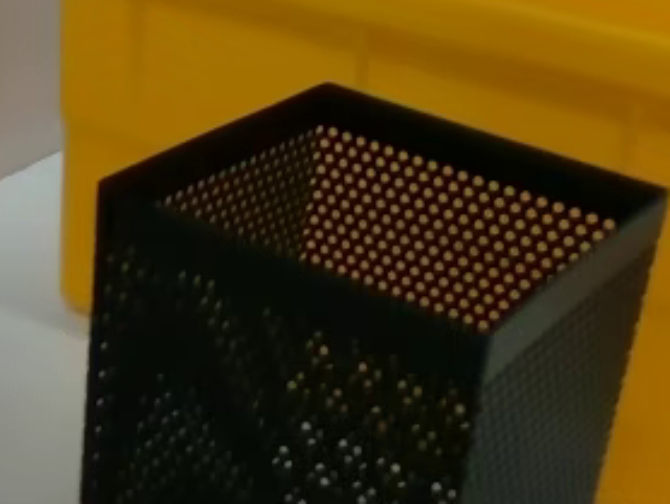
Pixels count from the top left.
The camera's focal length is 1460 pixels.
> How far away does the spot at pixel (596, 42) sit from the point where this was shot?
30.5 cm.
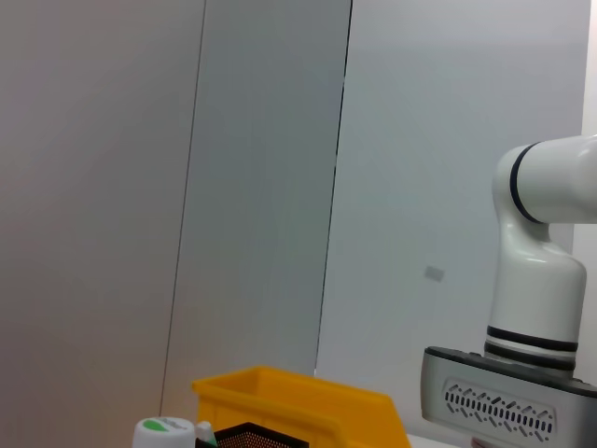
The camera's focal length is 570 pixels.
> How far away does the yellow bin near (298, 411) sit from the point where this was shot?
56.3 cm.
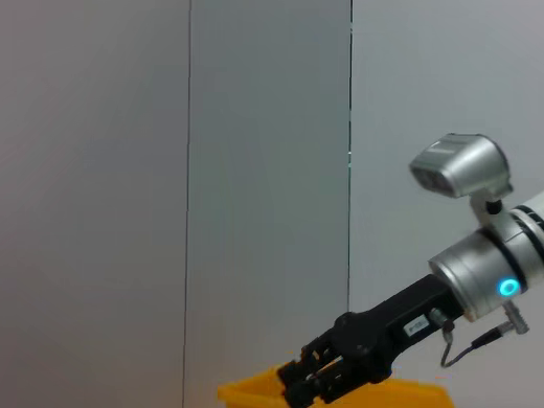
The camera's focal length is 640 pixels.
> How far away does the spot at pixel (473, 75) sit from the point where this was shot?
93.8 cm.
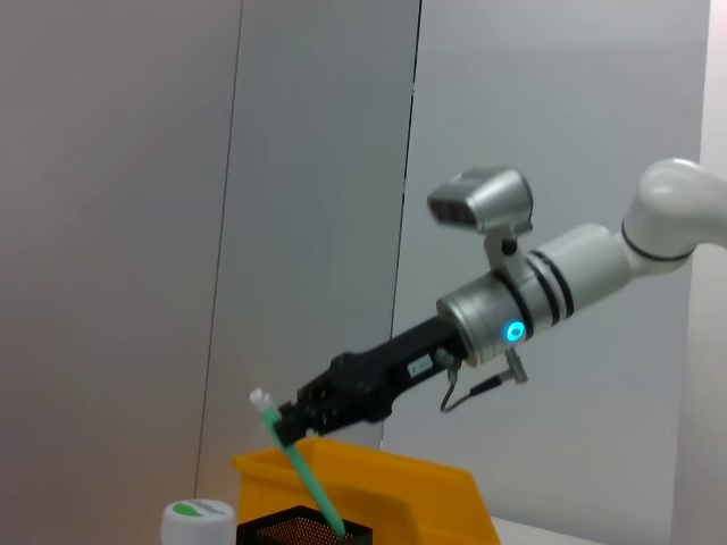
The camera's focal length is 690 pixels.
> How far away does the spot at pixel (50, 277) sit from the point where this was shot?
53.0 cm.
